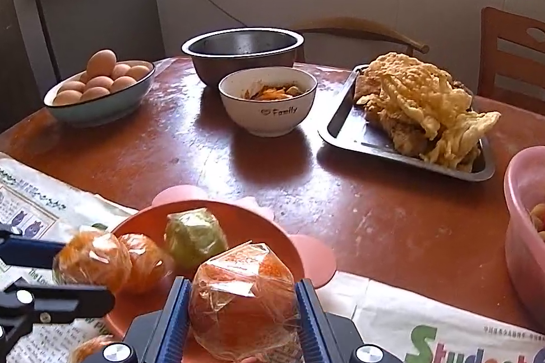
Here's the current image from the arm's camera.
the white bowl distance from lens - 347 millimeters
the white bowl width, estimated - 102 millimeters
